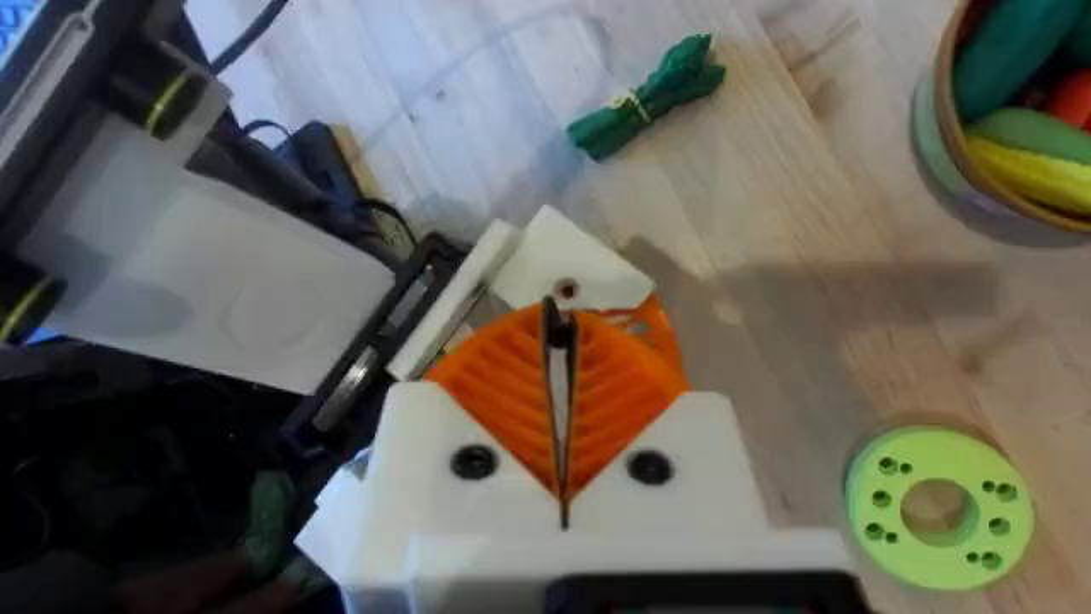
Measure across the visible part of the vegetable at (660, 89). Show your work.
Physical size ≈ 9.6 cm
Opposite edges: (577, 145), (712, 55)
Size in pixels = √((712 - 577)² + (145 - 55)²) = 162 px
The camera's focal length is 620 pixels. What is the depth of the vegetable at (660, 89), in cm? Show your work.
Depth = focal length × physical size / size in pixels = 620 × 9.6 / 162 = 36.7 cm
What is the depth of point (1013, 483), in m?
0.327
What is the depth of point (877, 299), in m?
0.359
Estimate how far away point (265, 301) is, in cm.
20.6
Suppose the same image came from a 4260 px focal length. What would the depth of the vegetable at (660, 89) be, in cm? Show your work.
Depth = focal length × physical size / size in pixels = 4260 × 9.6 / 162 = 252.4 cm
